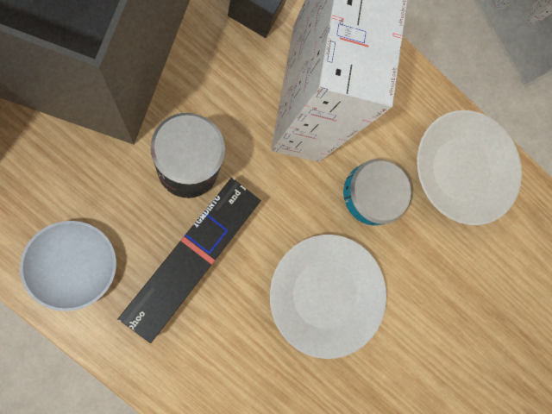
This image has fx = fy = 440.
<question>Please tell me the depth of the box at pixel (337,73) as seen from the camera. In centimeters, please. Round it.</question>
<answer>36 centimetres</answer>
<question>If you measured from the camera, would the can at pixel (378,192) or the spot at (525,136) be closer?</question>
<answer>the can at pixel (378,192)</answer>
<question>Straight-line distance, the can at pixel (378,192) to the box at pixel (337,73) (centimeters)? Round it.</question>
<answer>23 centimetres</answer>
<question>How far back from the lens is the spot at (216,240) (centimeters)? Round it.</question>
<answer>50 centimetres</answer>
